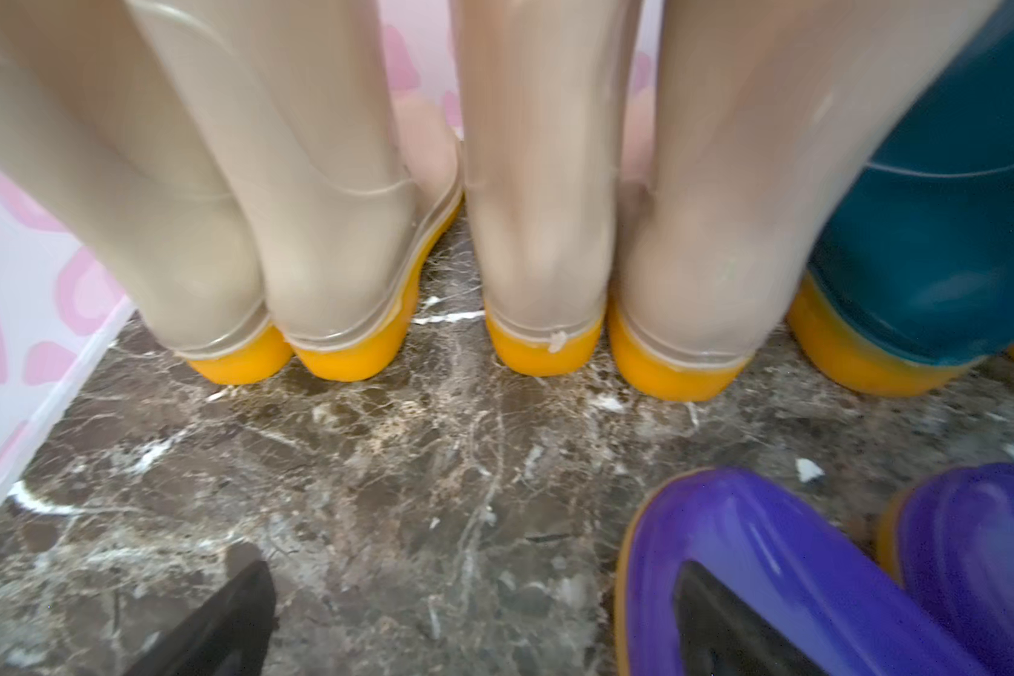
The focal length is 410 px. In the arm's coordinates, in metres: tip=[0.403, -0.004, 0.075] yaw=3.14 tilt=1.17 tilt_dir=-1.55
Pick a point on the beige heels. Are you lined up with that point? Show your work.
Beige heels: pixel (543, 340)
Spot straight below the gripper: (482, 629)
Gap right in the picture ~ 0.032 m
Gap up in the picture ~ 0.101 m
Picture right, in the arm's axes = (cos(yaw), sin(yaw)) = (cos(3.14), sin(3.14)) = (-1.000, 0.002)
Picture up, in the arm's axes = (-sin(yaw), cos(yaw)) = (-0.002, -1.000)
Move = gap right * picture right + gap up * picture up = 0.032 * (-1.000, 0.002) + 0.101 * (-0.002, -1.000) = (-0.032, -0.101) m
Goal = tip + move = (0.403, -0.004) + (-0.032, -0.101) = (0.371, -0.105) m
Distance to move = sqrt((-0.032)**2 + (-0.101)**2) = 0.106 m
Lined up (within 0.02 m)? 0.106 >= 0.02, so no
